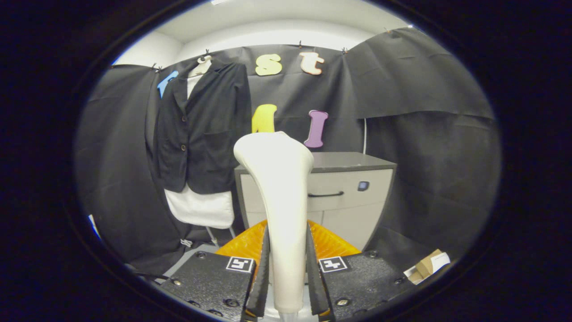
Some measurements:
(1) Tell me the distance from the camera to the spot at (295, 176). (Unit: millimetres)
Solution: 132 millimetres.
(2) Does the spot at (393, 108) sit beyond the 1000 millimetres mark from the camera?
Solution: Nope.
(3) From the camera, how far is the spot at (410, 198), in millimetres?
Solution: 592 millimetres.
